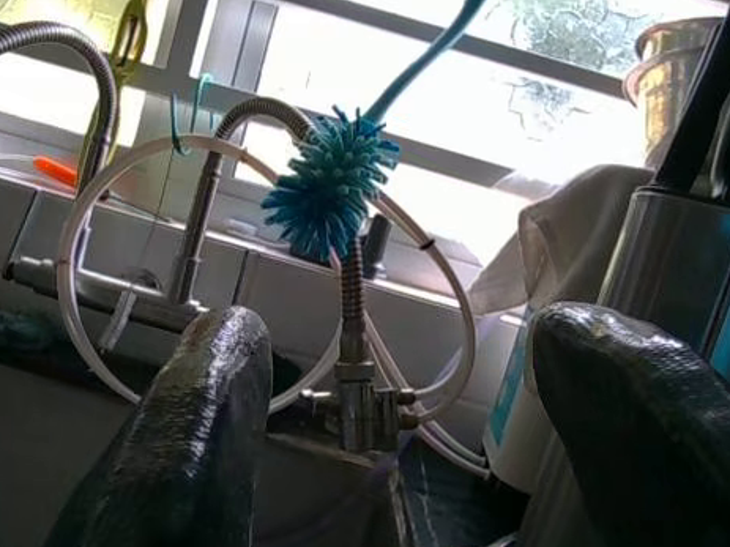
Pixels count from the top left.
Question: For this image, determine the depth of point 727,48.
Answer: 31.4 centimeters

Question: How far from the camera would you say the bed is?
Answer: I can't answer that: there isn't a bed in the photo.

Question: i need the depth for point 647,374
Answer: 7.4 centimeters

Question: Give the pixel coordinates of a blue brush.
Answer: 331,183

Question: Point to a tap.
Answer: 196,230

